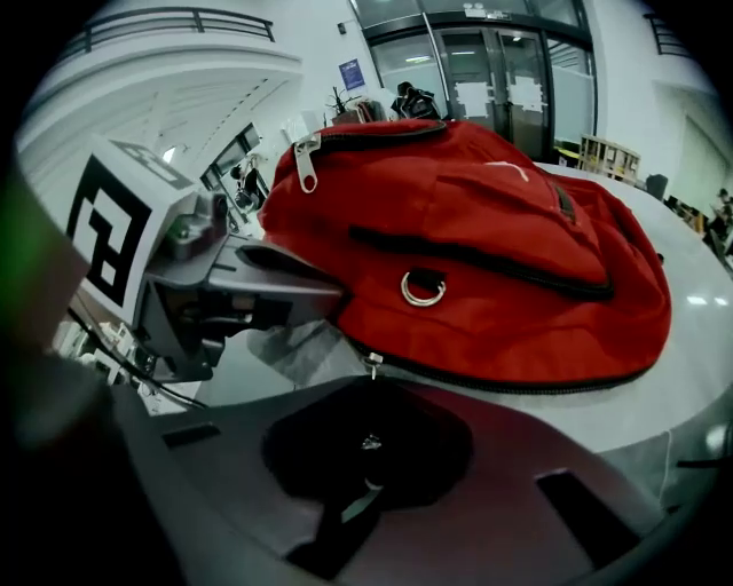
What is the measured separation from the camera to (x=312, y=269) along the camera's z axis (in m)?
0.14

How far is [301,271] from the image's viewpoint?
5.44 inches

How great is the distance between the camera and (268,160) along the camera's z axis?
2264mm

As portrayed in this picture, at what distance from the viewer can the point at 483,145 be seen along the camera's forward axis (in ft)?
0.46

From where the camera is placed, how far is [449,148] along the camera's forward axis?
141mm

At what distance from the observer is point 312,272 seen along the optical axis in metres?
0.14

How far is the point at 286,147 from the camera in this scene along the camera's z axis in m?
2.13

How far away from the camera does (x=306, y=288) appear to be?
0.411 ft
